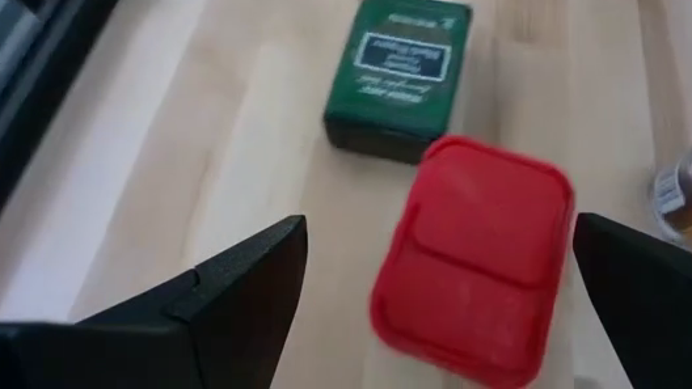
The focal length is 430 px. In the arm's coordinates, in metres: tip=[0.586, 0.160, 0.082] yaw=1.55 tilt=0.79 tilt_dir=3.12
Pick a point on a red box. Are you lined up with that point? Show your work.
Red box: pixel (468, 282)
Spot straight below the gripper: (440, 239)
Offset right in the image ≈ 0.007 m
Offset up in the image ≈ -0.011 m
Image right, in the arm's axes = (cos(yaw), sin(yaw)) = (cos(1.55), sin(1.55)) = (0.021, 1.000)
Image up, in the arm's axes = (-sin(yaw), cos(yaw)) = (-1.000, 0.021)
Move = offset right * image right + offset up * image up = 0.007 * (0.021, 1.000) + (-0.011) * (-1.000, 0.021) = (0.011, 0.007) m
Target = tip + move = (0.586, 0.160) + (0.011, 0.007) = (0.597, 0.167) m
Length of the move = sqrt(0.011^2 + 0.007^2) = 0.013 m
Lined up (within 0.02 m)? 0.013 < 0.02, so yes
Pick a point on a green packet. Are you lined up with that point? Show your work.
Green packet: pixel (395, 85)
Spot straight below the gripper: (440, 239)
Offset right in the image ≈ -0.015 m
Offset up in the image ≈ 0.086 m
Image right, in the arm's axes = (cos(yaw), sin(yaw)) = (cos(1.55), sin(1.55)) = (0.021, 1.000)
Image up, in the arm's axes = (-sin(yaw), cos(yaw)) = (-1.000, 0.021)
Move = offset right * image right + offset up * image up = -0.015 * (0.021, 1.000) + 0.086 * (-1.000, 0.021) = (-0.086, -0.013) m
Target = tip + move = (0.586, 0.160) + (-0.086, -0.013) = (0.500, 0.147) m
Length of the move = sqrt((-0.086)^2 + (-0.013)^2) = 0.087 m
Lined up (within 0.02 m)? 0.087 >= 0.02, so no
